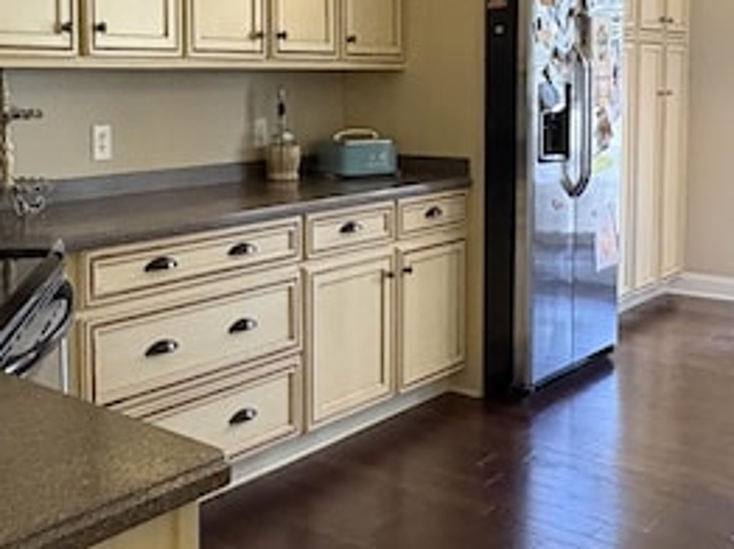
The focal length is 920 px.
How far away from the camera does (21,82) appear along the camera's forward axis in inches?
111

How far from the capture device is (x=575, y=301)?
4.14 meters

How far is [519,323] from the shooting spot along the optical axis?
3.89 meters

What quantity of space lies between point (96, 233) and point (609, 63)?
264 cm

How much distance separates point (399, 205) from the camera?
350 cm

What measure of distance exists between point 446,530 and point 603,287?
6.15 feet

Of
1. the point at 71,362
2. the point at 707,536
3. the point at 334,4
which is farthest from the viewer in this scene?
the point at 334,4

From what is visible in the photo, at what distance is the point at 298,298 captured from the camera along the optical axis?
10.2ft

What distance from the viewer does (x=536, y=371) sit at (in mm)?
3961

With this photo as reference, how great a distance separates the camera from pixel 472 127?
3.80 m

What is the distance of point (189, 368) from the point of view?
2.74 meters

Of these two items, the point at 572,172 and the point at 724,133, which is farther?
the point at 724,133

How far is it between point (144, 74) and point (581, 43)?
1.86m

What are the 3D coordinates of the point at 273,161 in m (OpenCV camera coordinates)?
(-0.38, -0.45, 3.62)

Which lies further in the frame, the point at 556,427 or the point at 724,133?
the point at 724,133

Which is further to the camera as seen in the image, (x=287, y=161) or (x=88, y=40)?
(x=287, y=161)

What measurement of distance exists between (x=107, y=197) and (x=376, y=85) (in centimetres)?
144

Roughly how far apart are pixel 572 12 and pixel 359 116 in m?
0.99

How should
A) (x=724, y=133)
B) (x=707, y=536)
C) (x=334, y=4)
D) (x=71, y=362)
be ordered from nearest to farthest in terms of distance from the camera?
(x=71, y=362), (x=707, y=536), (x=334, y=4), (x=724, y=133)

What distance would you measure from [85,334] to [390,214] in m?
1.41

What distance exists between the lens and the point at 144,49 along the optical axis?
2801 millimetres

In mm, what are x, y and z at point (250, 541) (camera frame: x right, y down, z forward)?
(-341, 743, 2706)

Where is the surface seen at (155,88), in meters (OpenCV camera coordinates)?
(-0.78, -0.68, 3.26)
